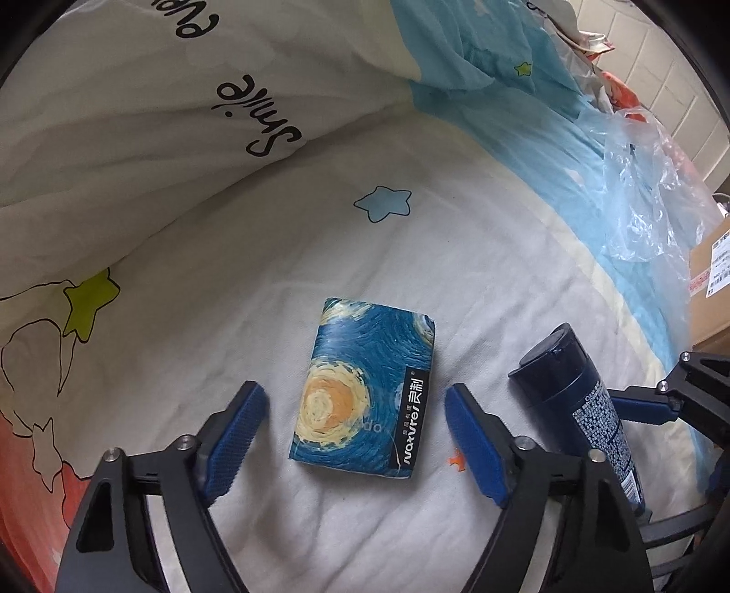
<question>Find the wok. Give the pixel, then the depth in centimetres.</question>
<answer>I don't see any wok in this image.</answer>
<question>need distance point (531, 247) to point (428, 99)</question>
<answer>16.9cm</answer>
<question>Locate the tissue pack and estimate the distance from the camera (centimetres).</question>
<answer>(365, 388), 9.4cm</answer>
